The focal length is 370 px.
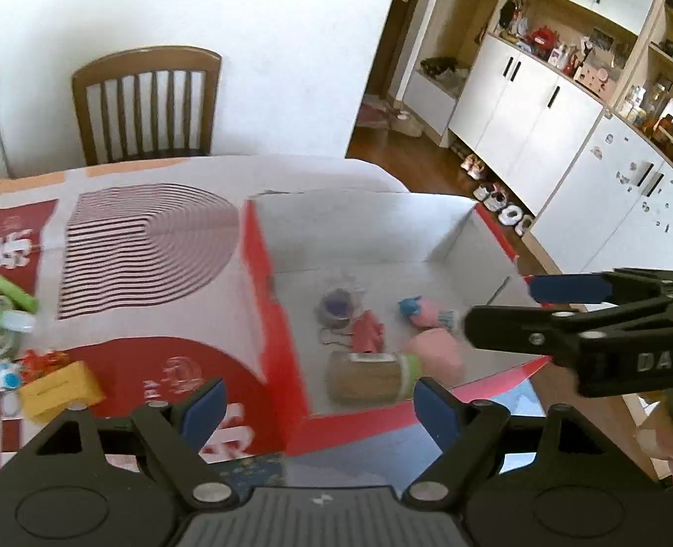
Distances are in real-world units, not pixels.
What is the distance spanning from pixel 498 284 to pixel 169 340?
36.7cm

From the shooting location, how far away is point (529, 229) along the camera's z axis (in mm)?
1979

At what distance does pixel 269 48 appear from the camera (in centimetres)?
100.2

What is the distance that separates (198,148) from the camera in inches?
45.12

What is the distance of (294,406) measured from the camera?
9.42 inches

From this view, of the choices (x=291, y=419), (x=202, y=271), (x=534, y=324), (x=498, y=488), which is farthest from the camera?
(x=202, y=271)

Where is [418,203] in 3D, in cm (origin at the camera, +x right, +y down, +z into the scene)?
(9.4, -8.1, 41.2)

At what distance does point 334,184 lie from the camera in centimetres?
56.6

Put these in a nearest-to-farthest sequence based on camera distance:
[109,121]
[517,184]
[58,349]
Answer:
[58,349] < [109,121] < [517,184]

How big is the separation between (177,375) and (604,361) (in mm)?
324

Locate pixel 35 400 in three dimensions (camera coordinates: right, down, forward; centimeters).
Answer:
(-25.4, 10.4, 22.1)

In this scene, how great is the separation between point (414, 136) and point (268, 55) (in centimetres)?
184.7

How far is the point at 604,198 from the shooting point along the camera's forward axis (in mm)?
1487

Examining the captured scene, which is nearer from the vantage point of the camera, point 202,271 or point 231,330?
point 231,330

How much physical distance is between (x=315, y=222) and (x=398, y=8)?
2.925m

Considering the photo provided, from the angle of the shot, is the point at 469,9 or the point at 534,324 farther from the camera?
the point at 469,9

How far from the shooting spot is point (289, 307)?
1.285ft

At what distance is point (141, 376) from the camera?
29.5cm

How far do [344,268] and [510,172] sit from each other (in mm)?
2038

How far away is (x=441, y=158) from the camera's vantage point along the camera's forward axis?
2.544 m

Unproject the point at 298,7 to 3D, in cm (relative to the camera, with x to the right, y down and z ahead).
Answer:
(-10.7, -82.5, 91.9)

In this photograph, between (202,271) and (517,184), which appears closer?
(202,271)

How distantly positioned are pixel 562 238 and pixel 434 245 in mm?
1730
